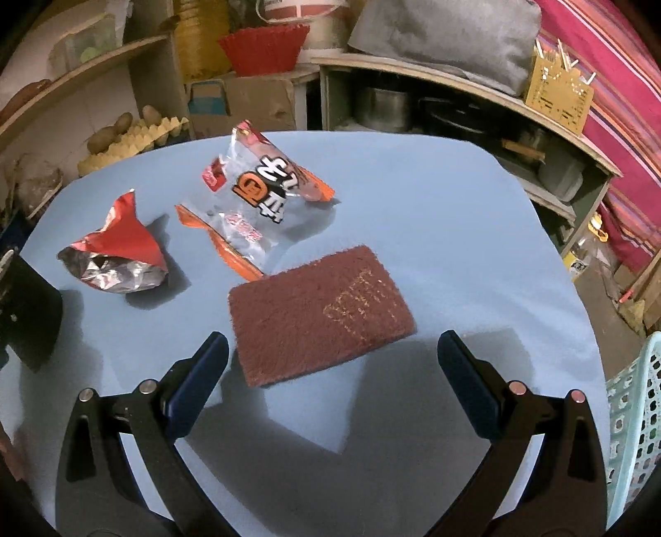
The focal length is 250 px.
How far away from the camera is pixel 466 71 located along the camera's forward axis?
398 mm

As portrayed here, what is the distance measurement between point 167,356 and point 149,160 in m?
0.266

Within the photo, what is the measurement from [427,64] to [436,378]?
0.665m

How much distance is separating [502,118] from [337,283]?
28.15 inches

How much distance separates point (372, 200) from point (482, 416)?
0.163 meters

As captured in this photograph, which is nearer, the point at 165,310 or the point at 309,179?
the point at 165,310

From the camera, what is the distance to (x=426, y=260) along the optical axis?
6.08 inches

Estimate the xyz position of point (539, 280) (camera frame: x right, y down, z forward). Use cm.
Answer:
(15.4, 1.3, 14.0)

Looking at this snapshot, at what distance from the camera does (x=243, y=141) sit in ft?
0.421

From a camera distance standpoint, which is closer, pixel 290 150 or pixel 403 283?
pixel 403 283

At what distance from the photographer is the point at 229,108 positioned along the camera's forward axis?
48.5 cm

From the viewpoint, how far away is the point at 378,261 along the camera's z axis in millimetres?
138

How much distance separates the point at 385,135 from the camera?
0.264 metres

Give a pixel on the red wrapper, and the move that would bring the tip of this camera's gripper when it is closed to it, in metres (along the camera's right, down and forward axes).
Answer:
[115, 256], offset (-0.130, -0.040, -0.016)

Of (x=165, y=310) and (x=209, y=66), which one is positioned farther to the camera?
(x=209, y=66)

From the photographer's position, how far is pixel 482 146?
1.698 feet

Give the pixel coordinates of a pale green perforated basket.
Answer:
(632,413)

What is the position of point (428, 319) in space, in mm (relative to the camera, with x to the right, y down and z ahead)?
(53, 30, 129)

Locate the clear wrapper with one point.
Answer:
(252,193)

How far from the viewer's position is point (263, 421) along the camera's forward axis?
9.7 centimetres
